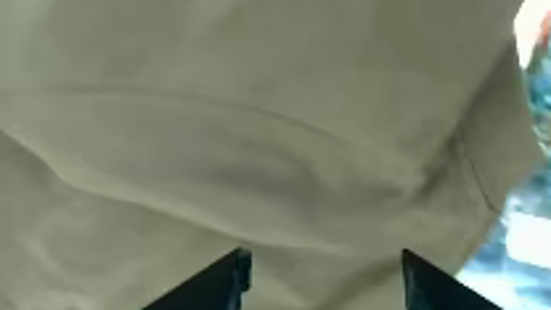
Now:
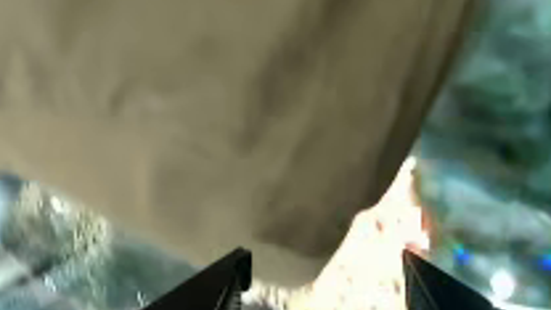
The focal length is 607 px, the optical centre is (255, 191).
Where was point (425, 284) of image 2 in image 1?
on the gripper
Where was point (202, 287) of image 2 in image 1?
on the gripper
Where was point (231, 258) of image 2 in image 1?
on the gripper
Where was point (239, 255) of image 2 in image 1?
on the gripper
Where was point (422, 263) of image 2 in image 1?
on the gripper
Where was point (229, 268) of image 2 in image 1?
on the gripper
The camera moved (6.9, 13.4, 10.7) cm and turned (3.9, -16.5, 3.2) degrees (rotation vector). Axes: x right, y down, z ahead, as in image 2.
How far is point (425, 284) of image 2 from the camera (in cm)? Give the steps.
In image 1: it moves with the camera, so can't triangulate
Depth: about 13.9 cm
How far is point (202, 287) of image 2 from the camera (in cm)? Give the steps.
In image 1: it moves with the camera, so can't triangulate
Depth: about 13.8 cm
